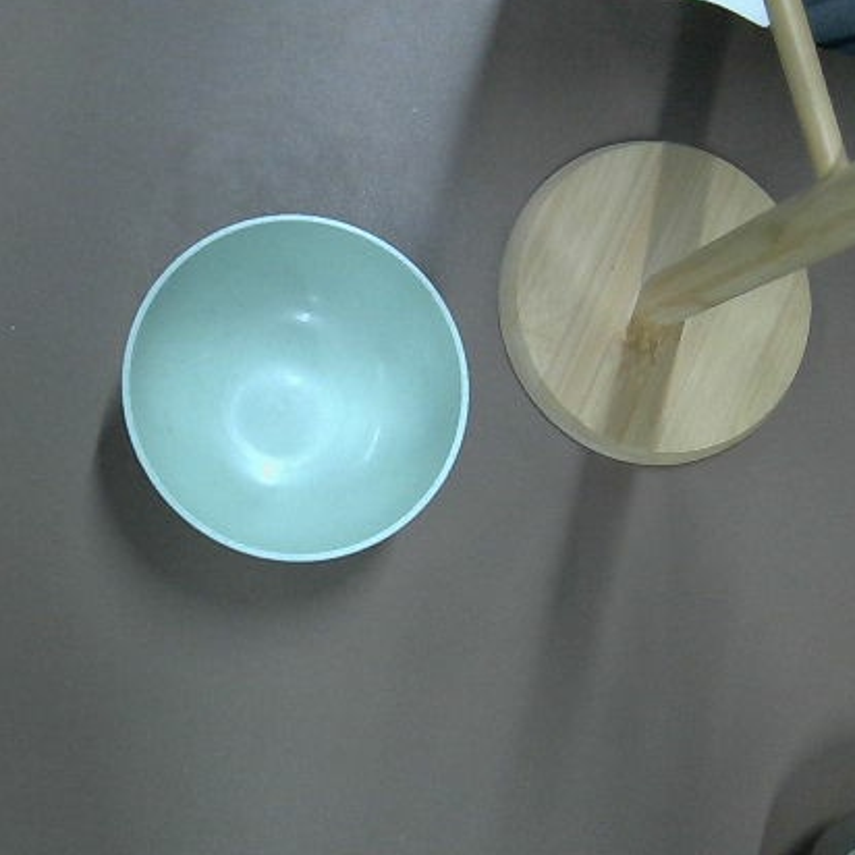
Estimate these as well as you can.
**Can you estimate how wide the pale green bowl actually is?
[A] 0.09 m
[B] 0.31 m
[C] 0.13 m
[D] 0.20 m**
[C] 0.13 m

**Give the depth of the pale green bowl relative to the camera.
[A] 0.29 m
[B] 0.41 m**
[B] 0.41 m

**Measure the straight-line distance from the wooden stand at <654, 287> to the pale green bowl at <293, 370>.
[A] 0.16 m
[B] 0.07 m
[C] 0.36 m**
[A] 0.16 m

**Find the depth of the wooden stand at <654, 287>.
[A] 0.91 m
[B] 0.20 m
[C] 0.42 m**
[C] 0.42 m

